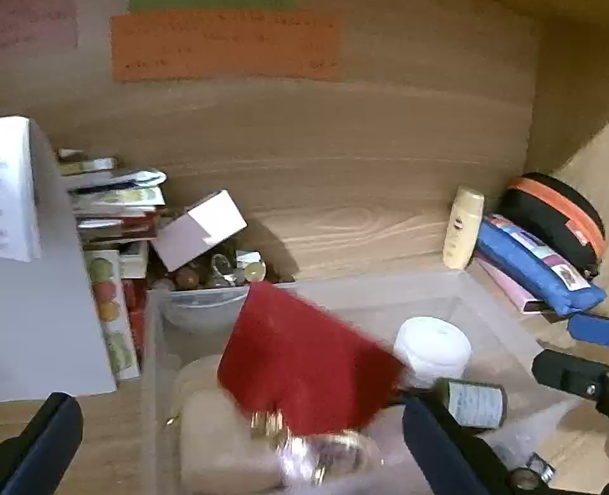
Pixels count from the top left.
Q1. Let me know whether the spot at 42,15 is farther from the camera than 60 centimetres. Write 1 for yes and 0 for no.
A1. 0

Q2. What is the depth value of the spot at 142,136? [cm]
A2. 31.2 centimetres

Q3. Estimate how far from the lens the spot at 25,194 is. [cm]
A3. 14.0 centimetres

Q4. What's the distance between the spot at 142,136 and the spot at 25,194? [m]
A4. 0.187 metres

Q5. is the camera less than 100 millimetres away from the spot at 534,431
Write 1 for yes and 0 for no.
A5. 0

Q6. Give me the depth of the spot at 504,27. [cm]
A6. 39.8 centimetres

